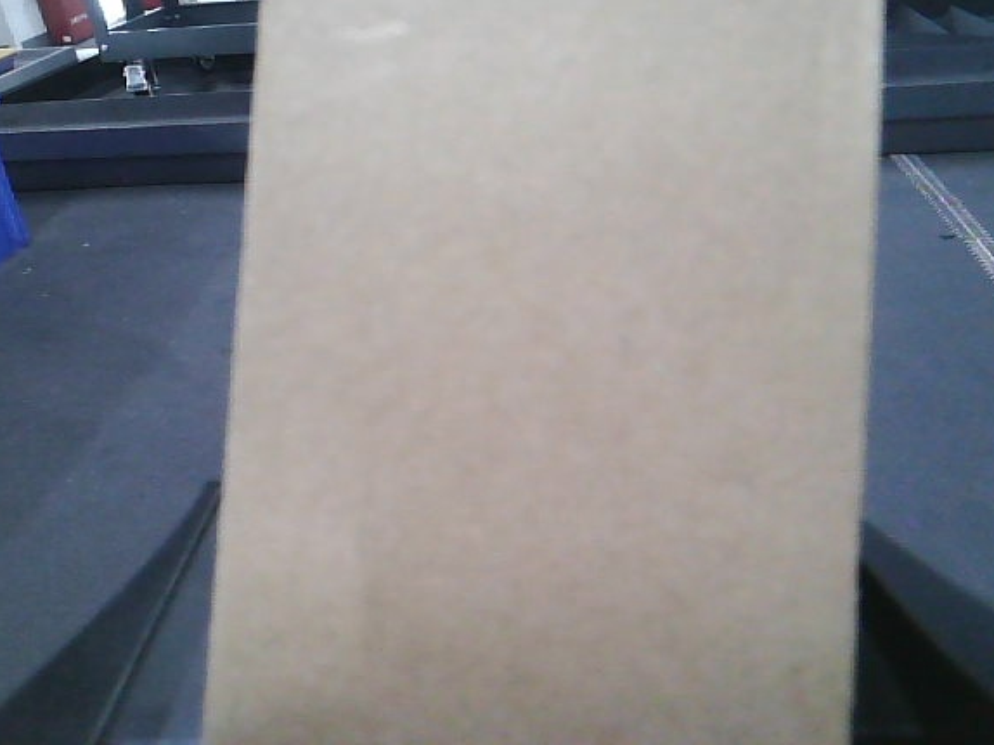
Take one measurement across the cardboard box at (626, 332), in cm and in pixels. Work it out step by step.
Real size ~ 5.6 cm
Endpoints: (238, 314), (867, 344)
Apparent size = sqrt((867 - 238)**2 + (344 - 314)**2) = 630 px
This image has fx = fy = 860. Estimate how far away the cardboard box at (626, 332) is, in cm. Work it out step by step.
Depth = focal length * real size / apparent size = 860 * 5.6 / 630 = 7.6 cm
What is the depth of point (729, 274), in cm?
7.5
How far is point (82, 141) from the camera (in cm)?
112.4
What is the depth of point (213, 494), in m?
0.103
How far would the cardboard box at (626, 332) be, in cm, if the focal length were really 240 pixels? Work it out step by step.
Depth = focal length * real size / apparent size = 240 * 5.6 / 630 = 2.1 cm
